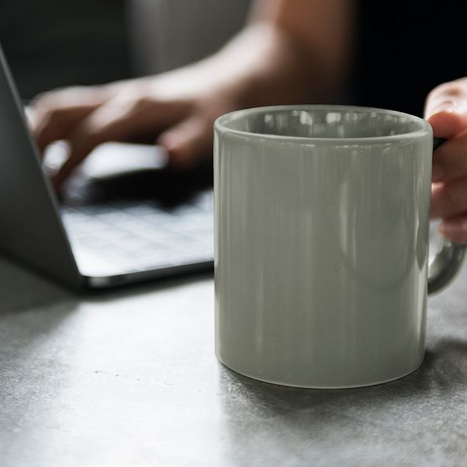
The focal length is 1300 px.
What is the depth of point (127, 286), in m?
0.597
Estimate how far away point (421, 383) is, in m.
0.493
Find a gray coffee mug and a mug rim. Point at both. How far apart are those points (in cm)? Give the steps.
Gray coffee mug: pixel (324, 244), depth ~ 47.0 cm
Mug rim: pixel (317, 140), depth ~ 46.6 cm
Gap across the image ~ 3.8 cm
Depth gap = 47.0 - 46.6 = 0.4 cm
Straight-line distance = sqrt(gap across the image**2 + depth gap**2) = sqrt(3.8**2 + 0.4**2) = 3.8 cm
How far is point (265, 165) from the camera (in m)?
0.472
